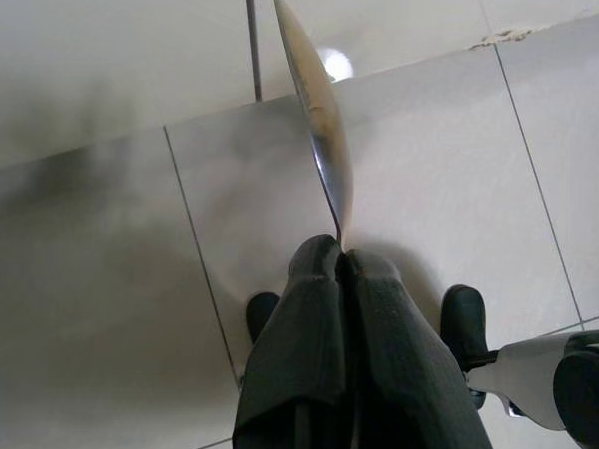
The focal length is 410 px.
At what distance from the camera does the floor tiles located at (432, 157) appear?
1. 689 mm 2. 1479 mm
1
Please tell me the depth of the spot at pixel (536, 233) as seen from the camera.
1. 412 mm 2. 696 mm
2
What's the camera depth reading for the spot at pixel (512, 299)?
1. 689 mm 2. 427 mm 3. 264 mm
1
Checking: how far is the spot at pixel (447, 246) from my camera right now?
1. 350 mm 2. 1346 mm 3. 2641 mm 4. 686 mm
4
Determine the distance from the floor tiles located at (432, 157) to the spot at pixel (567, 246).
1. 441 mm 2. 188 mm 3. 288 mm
3
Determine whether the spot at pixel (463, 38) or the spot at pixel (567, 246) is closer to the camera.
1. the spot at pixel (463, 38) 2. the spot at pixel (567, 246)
1
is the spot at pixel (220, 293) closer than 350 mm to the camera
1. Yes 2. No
2
